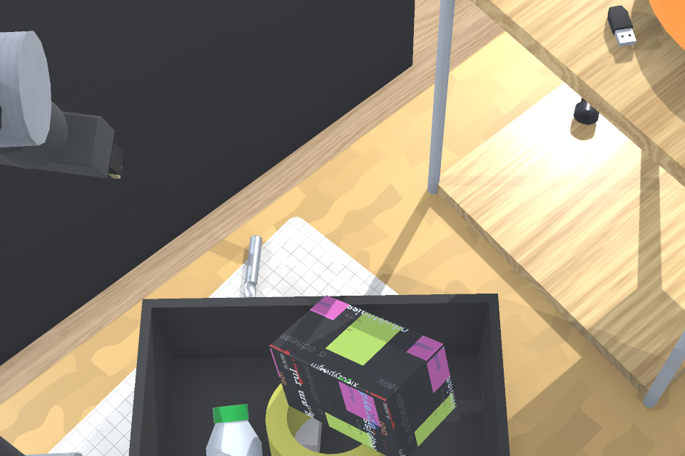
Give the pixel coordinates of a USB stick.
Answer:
(621, 26)

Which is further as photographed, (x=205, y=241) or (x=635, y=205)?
(x=205, y=241)

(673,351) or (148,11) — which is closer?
(673,351)

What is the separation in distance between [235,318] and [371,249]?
189mm

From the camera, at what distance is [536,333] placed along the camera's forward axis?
1066 millimetres

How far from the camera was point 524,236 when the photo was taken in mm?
1094

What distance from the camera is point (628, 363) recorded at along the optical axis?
1.030 m

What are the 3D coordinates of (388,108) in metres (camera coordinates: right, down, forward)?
(0.078, -0.202, 1.919)

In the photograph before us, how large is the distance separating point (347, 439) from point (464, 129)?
0.353 m

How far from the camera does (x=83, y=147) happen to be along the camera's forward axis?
85.8 centimetres

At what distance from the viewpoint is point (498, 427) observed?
899 millimetres

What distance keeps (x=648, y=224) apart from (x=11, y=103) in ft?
2.124

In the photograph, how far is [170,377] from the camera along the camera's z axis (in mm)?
1040

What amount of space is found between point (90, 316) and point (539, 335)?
898 mm

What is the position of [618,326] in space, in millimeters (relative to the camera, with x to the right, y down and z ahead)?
(254, 91, 1047)

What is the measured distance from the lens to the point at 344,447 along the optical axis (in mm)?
1016

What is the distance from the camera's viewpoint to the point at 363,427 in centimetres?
87.4

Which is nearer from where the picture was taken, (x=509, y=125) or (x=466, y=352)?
(x=466, y=352)
